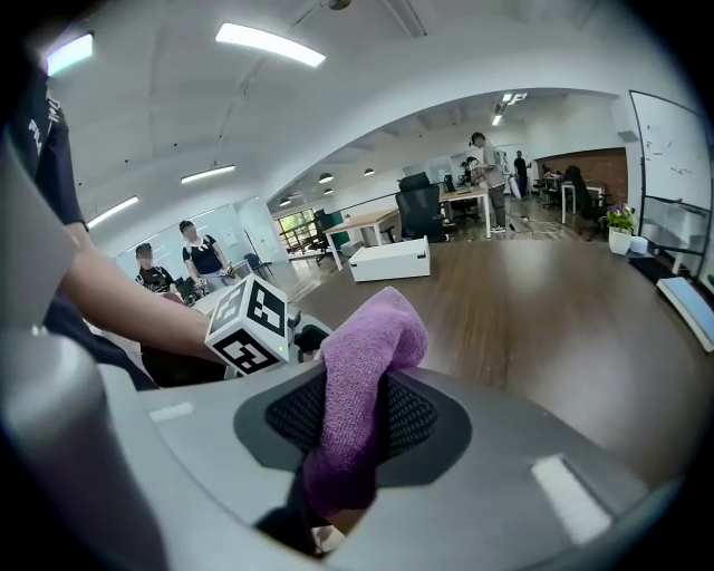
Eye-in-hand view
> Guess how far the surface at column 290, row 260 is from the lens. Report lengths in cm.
546 centimetres
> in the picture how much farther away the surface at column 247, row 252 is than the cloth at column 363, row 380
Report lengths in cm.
453 centimetres
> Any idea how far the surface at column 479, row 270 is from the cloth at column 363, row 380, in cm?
47 centimetres
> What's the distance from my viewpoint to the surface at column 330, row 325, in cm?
41 centimetres
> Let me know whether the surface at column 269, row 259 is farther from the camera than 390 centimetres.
yes
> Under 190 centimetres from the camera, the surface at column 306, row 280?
no
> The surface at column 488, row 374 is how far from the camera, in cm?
18 centimetres
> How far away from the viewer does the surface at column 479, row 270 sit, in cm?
40 centimetres
